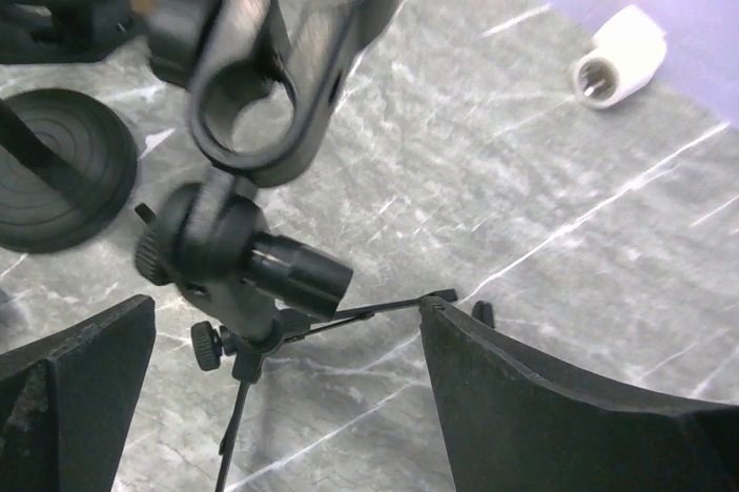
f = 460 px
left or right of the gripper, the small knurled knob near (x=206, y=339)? Left.
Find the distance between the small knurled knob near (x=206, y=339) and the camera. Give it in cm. About 19.5 centimetres.
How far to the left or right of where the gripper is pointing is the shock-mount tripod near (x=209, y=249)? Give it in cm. Left: 1.0 centimetres.
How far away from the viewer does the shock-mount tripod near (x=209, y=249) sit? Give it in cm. About 7.7 centimetres.
